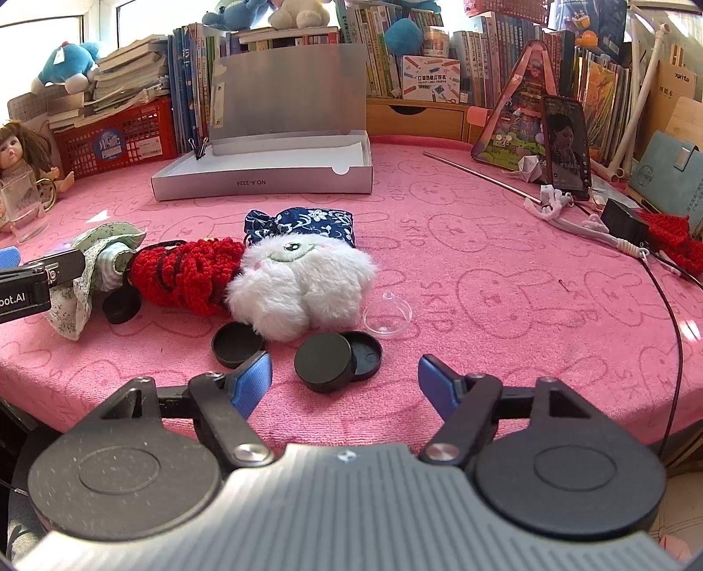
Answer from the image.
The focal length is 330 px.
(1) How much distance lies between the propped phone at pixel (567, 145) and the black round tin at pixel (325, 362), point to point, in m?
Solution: roughly 0.477m
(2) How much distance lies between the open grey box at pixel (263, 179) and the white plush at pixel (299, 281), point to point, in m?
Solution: roughly 0.233m
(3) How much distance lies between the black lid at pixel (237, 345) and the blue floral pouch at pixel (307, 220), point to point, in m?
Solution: roughly 0.121m
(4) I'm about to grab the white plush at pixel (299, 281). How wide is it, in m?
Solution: About 0.082m across.
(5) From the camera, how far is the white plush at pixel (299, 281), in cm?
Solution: Its depth is about 19.6cm.
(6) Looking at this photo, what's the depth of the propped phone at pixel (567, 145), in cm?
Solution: I'd estimate 38.6cm.
